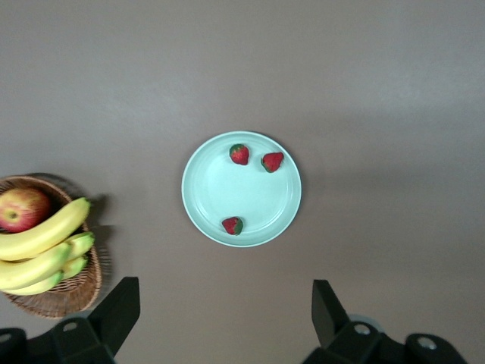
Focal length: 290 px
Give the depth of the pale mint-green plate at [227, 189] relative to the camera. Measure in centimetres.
roughly 51.0 cm

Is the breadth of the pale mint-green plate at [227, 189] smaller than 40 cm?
yes

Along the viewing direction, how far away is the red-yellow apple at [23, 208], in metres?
roughly 0.462 m

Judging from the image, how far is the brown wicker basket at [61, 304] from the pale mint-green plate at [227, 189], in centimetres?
roughly 39.6 cm

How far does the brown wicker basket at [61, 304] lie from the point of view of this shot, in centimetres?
roughly 56.1 cm

